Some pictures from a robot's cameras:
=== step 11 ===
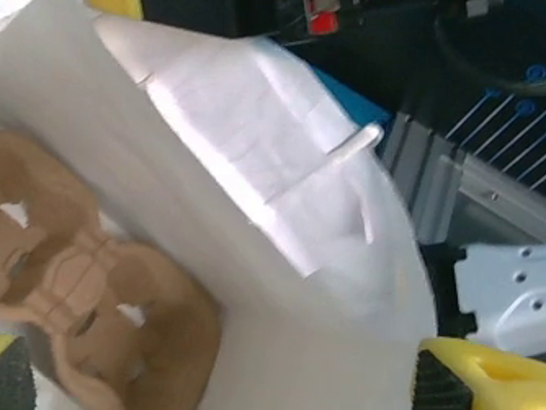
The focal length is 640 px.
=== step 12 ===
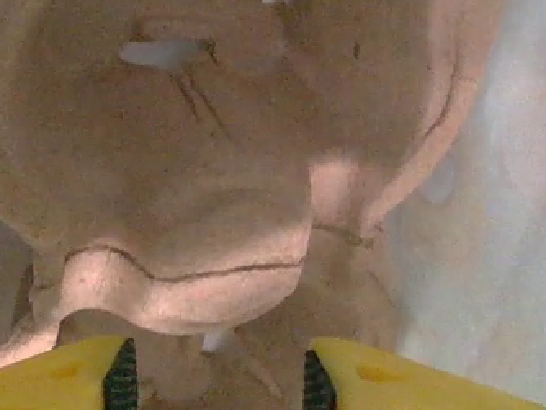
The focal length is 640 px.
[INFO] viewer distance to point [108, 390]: 77 millimeters
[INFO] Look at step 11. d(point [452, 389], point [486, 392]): 8 millimeters
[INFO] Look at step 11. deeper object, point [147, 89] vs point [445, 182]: point [445, 182]
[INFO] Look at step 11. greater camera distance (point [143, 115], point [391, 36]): point [391, 36]
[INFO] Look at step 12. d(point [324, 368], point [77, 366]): 31 millimeters
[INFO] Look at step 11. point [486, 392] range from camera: 76 millimeters
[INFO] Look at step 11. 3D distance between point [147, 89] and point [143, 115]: 20 millimeters
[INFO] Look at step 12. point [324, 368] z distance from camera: 82 millimeters
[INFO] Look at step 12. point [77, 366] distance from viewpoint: 79 millimeters
